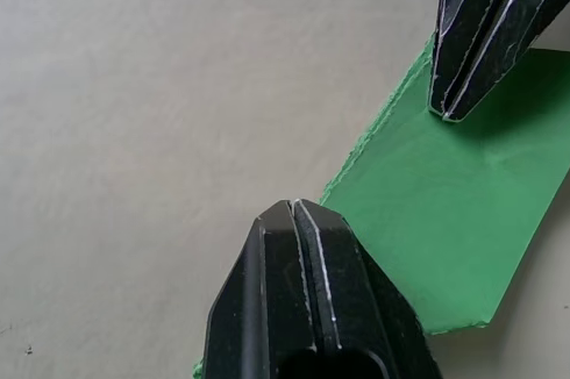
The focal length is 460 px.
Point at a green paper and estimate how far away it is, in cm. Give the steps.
Position in the image: (444, 200)
Edges: (378, 117), (547, 207)
Size in the image = sqrt((547 - 378)^2 + (207 - 117)^2) = 191 px
Real size ≈ 4.5 cm
Depth = focal length * real size / size in the image = 460 * 4.5 / 191 = 10.8 cm
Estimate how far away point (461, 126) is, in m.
0.116
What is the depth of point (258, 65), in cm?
12.7
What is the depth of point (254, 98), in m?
0.122
